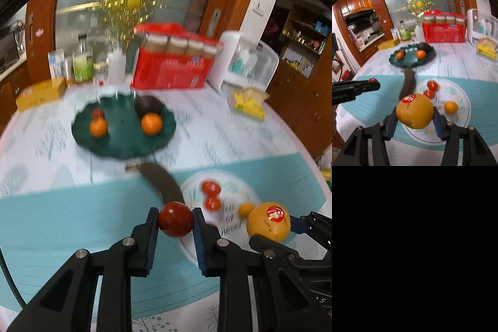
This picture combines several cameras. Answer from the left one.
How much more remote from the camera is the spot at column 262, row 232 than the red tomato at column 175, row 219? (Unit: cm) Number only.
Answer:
2.1
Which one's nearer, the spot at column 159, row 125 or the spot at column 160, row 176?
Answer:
spot at column 160, row 176
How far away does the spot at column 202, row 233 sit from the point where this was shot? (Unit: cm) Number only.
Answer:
8.5
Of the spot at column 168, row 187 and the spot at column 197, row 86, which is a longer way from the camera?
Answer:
spot at column 197, row 86
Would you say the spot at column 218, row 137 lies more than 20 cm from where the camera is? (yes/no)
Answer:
Yes.
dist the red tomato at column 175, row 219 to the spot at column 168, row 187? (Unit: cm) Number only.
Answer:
14.0
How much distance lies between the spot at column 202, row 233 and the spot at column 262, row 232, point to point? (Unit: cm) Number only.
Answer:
9.0
